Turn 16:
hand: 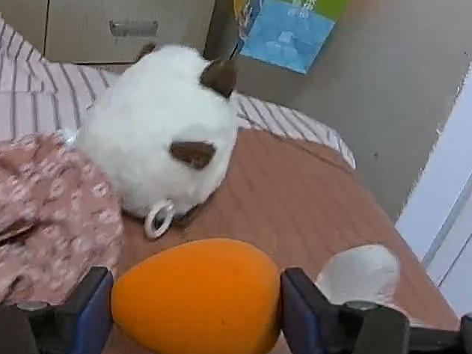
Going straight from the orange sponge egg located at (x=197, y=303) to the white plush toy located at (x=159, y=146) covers 0.105 meters.
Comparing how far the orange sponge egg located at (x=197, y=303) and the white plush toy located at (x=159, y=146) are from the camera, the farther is the white plush toy.
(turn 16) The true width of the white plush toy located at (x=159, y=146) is 0.073 meters.
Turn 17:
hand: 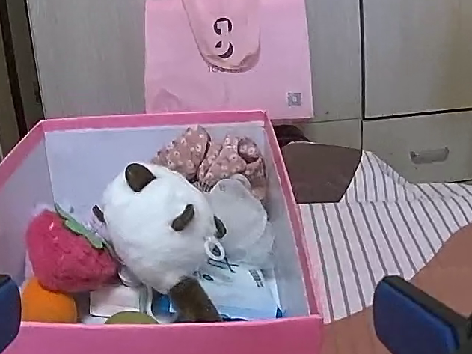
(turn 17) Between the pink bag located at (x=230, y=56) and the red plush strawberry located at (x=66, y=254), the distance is 0.748 meters.
